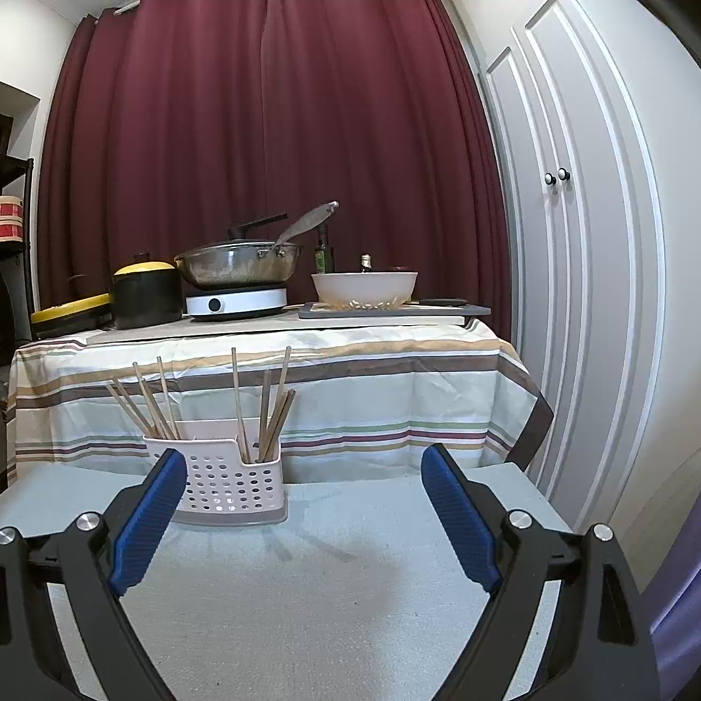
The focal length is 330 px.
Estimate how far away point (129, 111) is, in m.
0.88
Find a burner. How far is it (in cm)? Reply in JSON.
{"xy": [247, 302], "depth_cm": 70.3}
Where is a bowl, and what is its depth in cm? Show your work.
Pixel: (341, 290)
Opposite edges: (317, 291), (412, 290)
Apparent size = √((412 − 317)² + (291 − 290)²) = 95 px
Physical size ≈ 20.2 cm
Distance = focal length × physical size / apparent size = 330 × 20.2 / 95 = 70.2 cm
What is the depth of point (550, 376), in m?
0.79
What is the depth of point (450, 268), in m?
0.96
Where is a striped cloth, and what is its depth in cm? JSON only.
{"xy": [382, 392], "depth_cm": 58.2}
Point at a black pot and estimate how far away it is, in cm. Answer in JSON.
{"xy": [145, 290], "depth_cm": 75.9}
